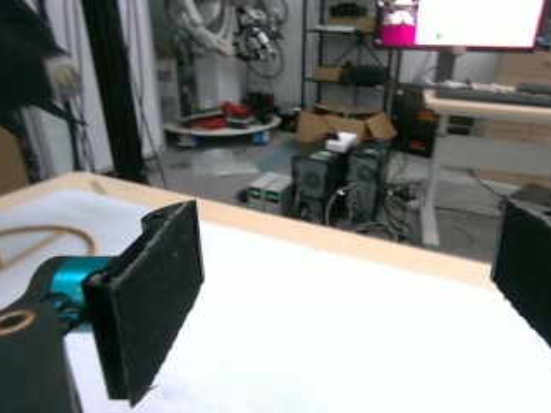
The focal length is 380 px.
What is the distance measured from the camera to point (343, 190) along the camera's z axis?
165.5 centimetres

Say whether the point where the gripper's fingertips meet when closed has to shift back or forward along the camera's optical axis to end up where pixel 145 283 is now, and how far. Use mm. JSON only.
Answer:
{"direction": "back", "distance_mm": 37}

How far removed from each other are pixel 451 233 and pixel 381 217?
13.88 inches

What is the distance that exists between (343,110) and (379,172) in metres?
1.32

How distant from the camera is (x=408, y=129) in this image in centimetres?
274.2

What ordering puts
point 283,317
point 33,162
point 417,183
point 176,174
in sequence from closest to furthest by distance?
point 283,317, point 33,162, point 417,183, point 176,174

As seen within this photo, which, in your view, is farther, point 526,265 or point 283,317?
point 283,317

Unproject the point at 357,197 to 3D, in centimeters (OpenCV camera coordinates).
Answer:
(38.8, -4.5, 174.3)

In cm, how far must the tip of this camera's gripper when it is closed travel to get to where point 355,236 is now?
35.8

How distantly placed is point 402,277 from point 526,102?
1.22 metres

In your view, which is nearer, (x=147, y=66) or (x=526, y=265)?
(x=526, y=265)

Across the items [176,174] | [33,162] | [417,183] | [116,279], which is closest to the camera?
[116,279]

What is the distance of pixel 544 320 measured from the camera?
80 mm

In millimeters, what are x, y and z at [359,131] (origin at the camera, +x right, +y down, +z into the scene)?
(580, -519, 2549)

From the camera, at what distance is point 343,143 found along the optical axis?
5.613 ft

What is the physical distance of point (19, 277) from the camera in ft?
1.24

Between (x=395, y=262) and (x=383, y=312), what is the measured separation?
0.291ft

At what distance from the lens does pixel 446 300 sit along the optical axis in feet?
1.09

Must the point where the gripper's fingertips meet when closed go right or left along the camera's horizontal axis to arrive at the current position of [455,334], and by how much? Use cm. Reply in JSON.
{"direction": "right", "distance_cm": 12.9}

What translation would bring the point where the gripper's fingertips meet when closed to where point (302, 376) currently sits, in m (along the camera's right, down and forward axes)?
(0.001, 0.114, 0.154)

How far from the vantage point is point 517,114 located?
116.4 cm

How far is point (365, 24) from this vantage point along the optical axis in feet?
9.30

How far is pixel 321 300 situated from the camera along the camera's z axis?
0.34 meters

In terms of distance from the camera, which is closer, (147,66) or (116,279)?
(116,279)

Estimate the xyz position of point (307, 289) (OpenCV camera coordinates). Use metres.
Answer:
(0.030, 0.078, 0.350)

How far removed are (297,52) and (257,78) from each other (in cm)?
46.5

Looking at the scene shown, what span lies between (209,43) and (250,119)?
0.62 meters
